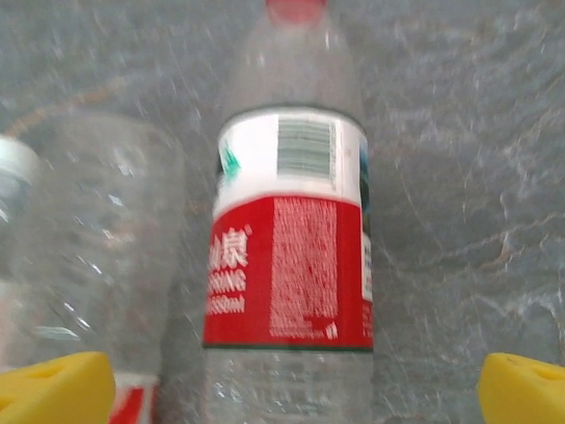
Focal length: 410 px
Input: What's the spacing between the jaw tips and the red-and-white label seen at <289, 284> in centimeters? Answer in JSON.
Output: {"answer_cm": 4.4}
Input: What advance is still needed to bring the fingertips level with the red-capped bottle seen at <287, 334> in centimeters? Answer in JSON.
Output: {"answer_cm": 3.2}
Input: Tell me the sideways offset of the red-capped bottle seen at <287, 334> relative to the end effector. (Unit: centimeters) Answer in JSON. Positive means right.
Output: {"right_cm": -0.3}
